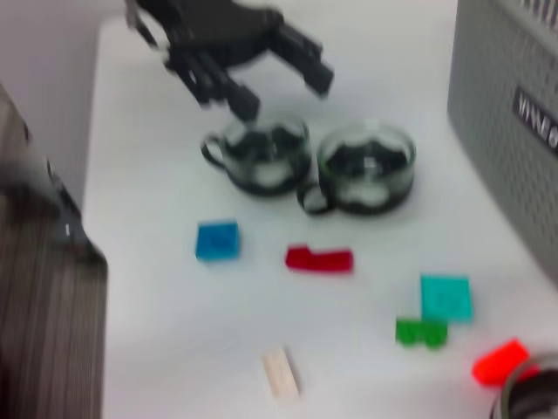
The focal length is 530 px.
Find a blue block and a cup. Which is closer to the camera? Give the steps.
Blue block: pixel (446, 294), depth ≈ 36.7 cm
Cup: pixel (266, 161), depth ≈ 46.3 cm
Depths: 36.7 < 46.3
Answer: blue block
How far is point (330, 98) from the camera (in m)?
0.55
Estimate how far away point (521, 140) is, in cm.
35.5
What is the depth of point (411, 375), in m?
0.34
